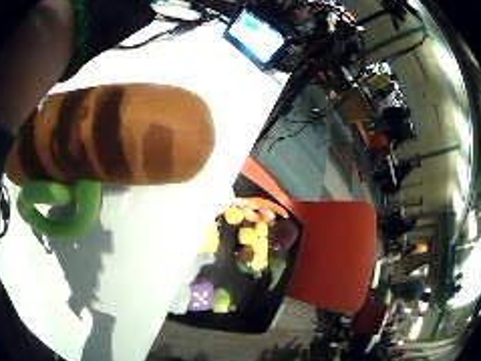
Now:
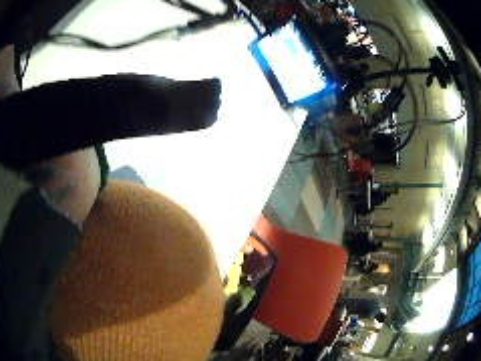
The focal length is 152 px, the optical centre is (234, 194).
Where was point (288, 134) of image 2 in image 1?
[272, 87]
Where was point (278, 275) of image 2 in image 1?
[306, 242]
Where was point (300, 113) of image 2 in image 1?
[281, 75]
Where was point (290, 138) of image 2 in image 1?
[273, 90]
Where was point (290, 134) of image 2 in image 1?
[273, 87]
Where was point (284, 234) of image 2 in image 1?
[306, 202]
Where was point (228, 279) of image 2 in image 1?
[255, 251]
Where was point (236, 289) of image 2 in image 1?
[266, 263]
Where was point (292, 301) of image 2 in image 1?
[326, 268]
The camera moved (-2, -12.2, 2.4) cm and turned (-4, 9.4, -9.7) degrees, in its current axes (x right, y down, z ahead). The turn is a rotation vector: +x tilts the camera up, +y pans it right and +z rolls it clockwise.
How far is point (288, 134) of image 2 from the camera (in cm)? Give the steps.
Same point in image 1: (272, 87)
Lens distortion: too large to triangulate
Depth ≈ 23.6 cm
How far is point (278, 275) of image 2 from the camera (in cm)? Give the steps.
Same point in image 1: (306, 242)
Lens distortion: too large to triangulate
Depth ≈ 49.4 cm
